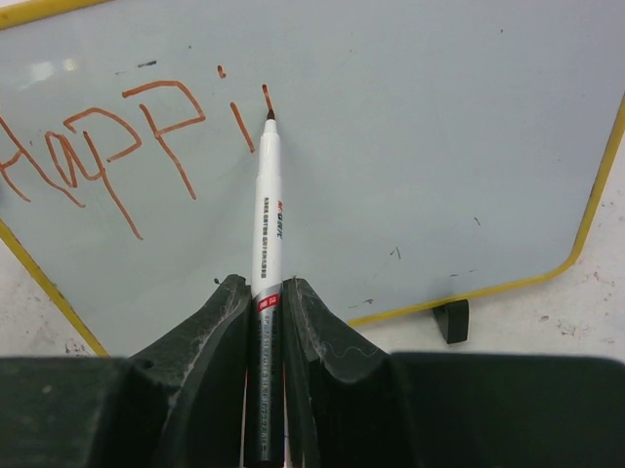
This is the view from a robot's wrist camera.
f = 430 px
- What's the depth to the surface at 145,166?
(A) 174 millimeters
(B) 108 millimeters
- A
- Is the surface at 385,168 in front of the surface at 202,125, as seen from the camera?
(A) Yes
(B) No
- B
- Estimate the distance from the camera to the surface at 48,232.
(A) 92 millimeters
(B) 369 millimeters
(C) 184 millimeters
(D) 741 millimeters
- C
